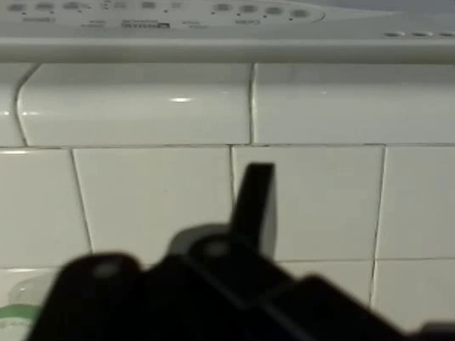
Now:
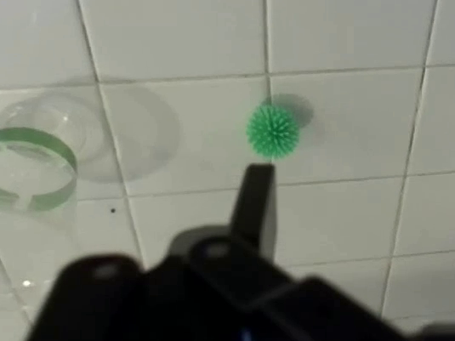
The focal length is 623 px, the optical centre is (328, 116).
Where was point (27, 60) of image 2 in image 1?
[39, 247]
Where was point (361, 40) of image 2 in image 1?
[317, 237]
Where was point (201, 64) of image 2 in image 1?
hidden
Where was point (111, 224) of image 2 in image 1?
out of view
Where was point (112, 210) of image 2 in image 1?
out of view
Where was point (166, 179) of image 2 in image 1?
out of view
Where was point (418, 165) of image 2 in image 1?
out of view
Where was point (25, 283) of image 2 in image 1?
out of view
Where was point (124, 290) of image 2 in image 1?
on the gripper
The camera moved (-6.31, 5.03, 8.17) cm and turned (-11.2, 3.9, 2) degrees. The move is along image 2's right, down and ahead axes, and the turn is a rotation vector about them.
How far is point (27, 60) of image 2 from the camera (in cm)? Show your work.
In image 1: (39, 247)
Lens distortion: small
Corrected for the turn = (39, 247) rotated by (11.2, -3.9, -2) degrees = (-4, 136)
Shift in y = 136 - 60 = 76 px
Pixels from centre = 136 - 116 = 20 px
Depth = (focal length * move down - pixels from centre * move ahead) / shift = (623 * 5.03 - 20 * 8.17) / 76 = (3133.69 - 163.4) / 76 = 2970.29 / 76 = 39.1 cm
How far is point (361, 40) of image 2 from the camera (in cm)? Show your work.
In image 1: (317, 237)
Lens distortion: small
Corrected for the turn = (317, 237) rotated by (11.2, -3.9, -2) degrees = (277, 115)
Shift in x = 277 - 361 = -84 px
Pixels from centre = 277 - 328 = -51 px
Depth = (focal length * move right - pixels from centre * move ahead) / shift = (623 * (-6.31) - (-51) * 8.17) / (-84) = (-3931.13 - (-416.67)) / (-84) = -3514.46 / (-84) = 41.8 cm
